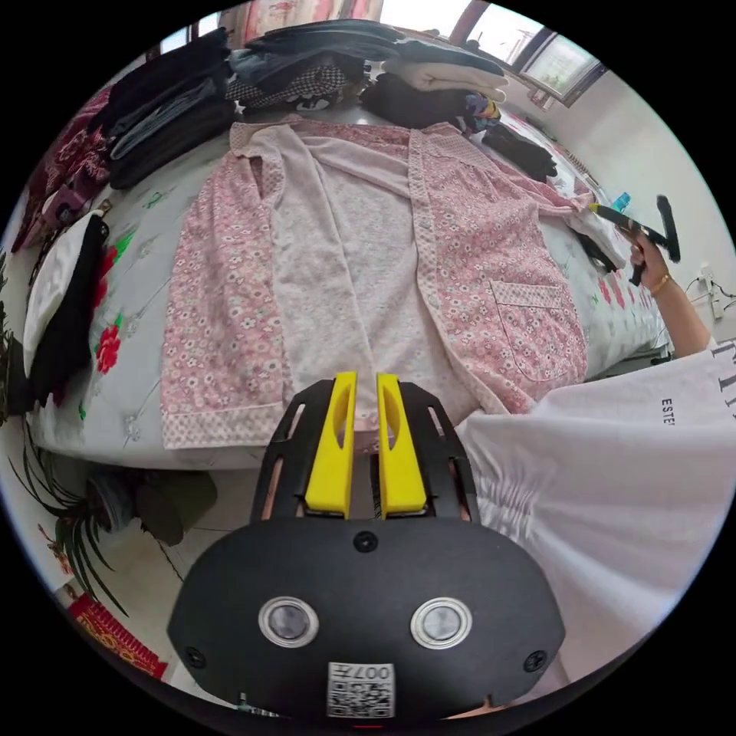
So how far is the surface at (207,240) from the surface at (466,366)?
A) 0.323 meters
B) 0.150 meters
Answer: A
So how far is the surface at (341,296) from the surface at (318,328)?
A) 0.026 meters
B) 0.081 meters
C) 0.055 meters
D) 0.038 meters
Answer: D
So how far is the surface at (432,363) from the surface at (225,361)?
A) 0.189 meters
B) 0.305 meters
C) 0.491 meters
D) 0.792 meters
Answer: A
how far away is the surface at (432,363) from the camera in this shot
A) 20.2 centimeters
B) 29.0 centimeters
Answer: A
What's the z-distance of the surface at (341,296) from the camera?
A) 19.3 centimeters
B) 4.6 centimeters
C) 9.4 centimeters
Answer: A
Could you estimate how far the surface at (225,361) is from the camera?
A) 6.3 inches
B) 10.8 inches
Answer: A
